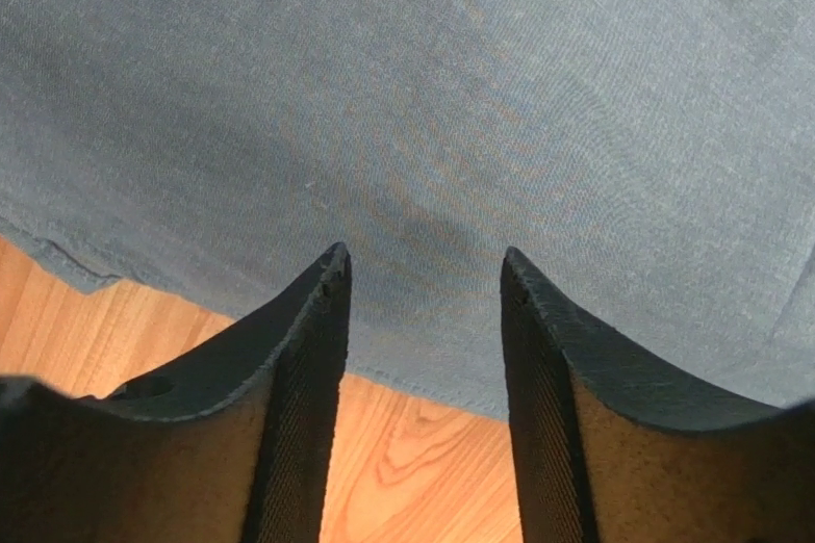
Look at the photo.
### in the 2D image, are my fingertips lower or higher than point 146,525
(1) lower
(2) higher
(2) higher

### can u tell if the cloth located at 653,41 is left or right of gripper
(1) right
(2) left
(1) right

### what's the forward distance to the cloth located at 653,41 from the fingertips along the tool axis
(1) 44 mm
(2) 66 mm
(2) 66 mm

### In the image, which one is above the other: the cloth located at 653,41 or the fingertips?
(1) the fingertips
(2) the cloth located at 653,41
(2) the cloth located at 653,41

